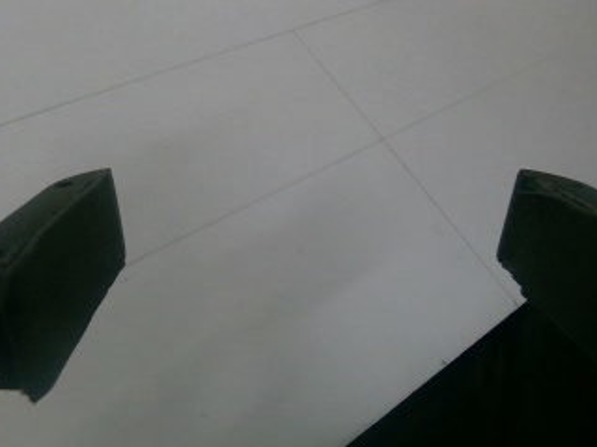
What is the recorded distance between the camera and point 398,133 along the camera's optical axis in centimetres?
22.7

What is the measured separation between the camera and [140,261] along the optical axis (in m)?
0.169

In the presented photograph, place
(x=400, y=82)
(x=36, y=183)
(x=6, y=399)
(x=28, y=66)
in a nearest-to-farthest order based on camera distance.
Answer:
(x=6, y=399), (x=36, y=183), (x=28, y=66), (x=400, y=82)

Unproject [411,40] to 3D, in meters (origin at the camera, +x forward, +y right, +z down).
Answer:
(0.263, 0.073, -0.119)

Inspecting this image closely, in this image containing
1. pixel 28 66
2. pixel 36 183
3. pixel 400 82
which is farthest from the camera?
pixel 400 82

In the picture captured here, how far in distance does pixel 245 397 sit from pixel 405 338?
0.239 ft

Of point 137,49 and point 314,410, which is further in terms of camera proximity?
point 137,49

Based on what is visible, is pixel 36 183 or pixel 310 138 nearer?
pixel 36 183

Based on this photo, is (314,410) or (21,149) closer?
(314,410)

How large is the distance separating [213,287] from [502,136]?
0.188 metres

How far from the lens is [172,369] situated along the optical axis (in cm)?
15.3

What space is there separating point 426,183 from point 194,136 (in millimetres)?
122

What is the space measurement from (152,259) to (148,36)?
0.136 meters

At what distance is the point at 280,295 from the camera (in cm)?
17.5

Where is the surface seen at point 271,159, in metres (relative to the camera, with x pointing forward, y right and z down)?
(0.204, -0.014, -0.033)

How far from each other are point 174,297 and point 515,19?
0.983 ft

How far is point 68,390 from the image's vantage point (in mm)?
143

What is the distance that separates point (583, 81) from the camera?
276 mm

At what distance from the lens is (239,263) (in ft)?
0.581

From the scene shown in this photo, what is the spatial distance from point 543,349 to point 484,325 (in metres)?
0.029

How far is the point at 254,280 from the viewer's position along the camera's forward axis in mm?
175

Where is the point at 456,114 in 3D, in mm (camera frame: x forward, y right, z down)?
(241, 93, -64)

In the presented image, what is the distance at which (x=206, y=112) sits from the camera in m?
0.209
